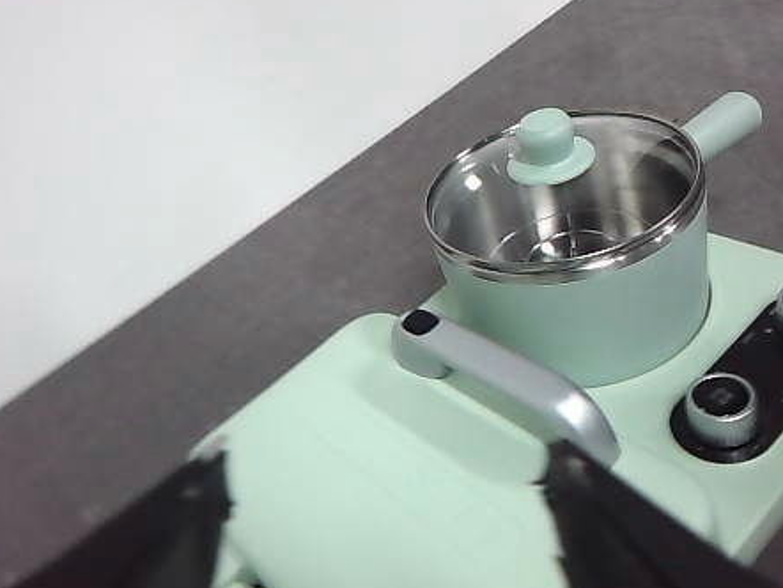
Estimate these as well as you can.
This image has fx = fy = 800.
Which way, and how far, should the hand shift sideways to be centered on the steamer seen at column 587, row 321? Roughly is fine. right 0.10 metres
Could you estimate how far the steamer seen at column 587, row 321 is from the camera? Roughly is fine. 0.42 metres
